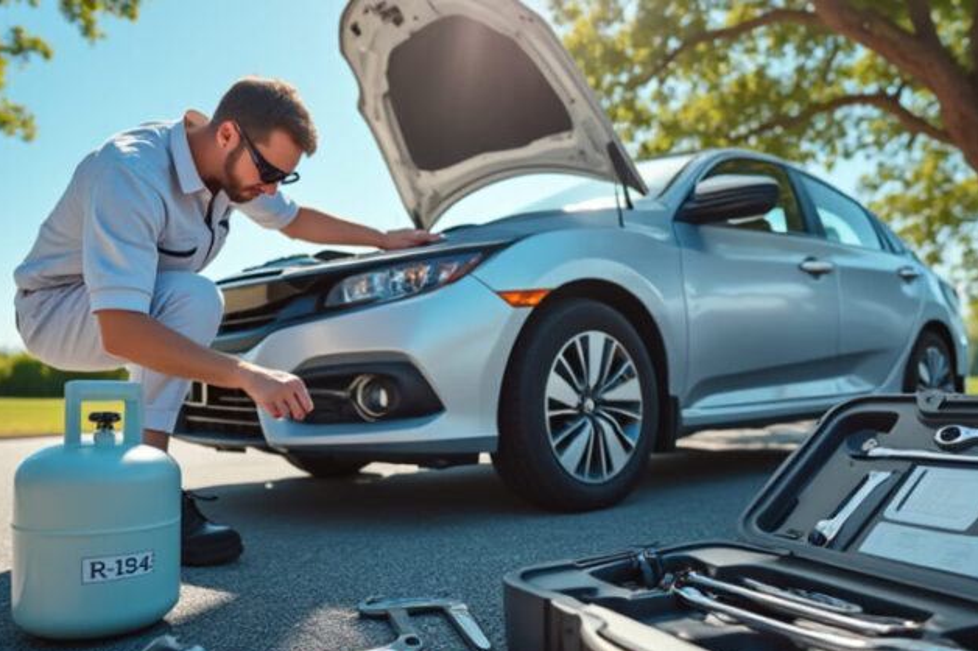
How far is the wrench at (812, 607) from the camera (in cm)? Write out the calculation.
Opposite edges: (680, 581), (913, 633)
Physical size across the line of sight ≈ 37.5 cm
Size in pixels = √((913 - 680)² + (633 - 581)²) = 239 px
Focal length ≈ 830 px
Distance = focal length · physical size / size in pixels = 830 · 37.5 / 239 = 130.2 cm
